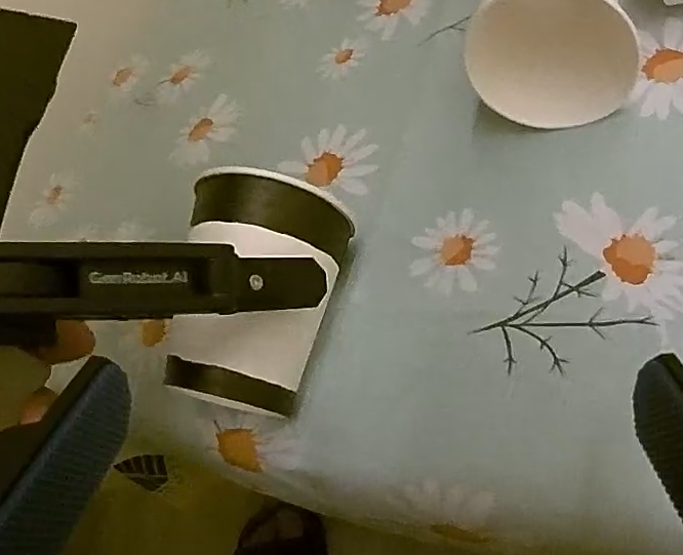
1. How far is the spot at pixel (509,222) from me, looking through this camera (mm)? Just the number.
257
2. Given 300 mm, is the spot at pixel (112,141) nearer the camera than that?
No.
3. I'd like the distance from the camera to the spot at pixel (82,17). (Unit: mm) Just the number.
861
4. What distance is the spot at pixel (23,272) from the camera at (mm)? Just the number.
154
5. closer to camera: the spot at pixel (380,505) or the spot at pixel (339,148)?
spot at pixel (380,505)
